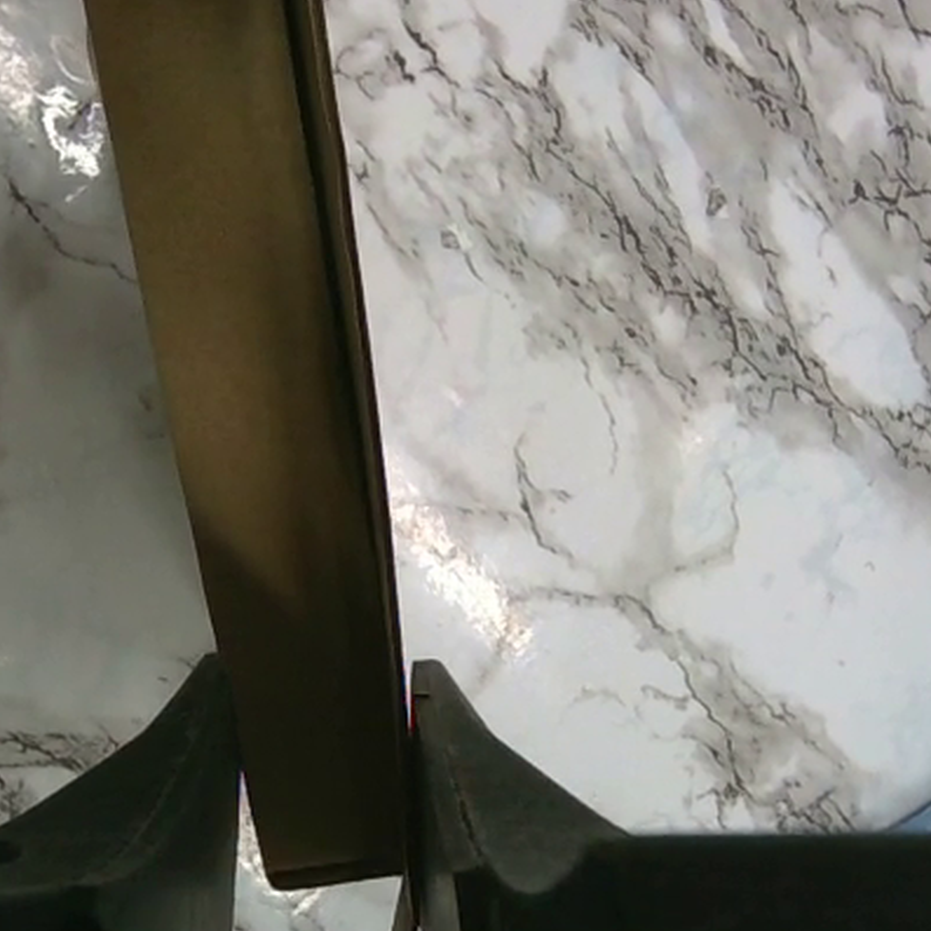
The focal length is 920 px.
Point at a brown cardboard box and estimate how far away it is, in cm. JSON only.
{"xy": [214, 78], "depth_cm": 10.6}
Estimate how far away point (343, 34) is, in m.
0.193
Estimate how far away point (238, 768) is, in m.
0.123
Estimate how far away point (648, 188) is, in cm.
21.8
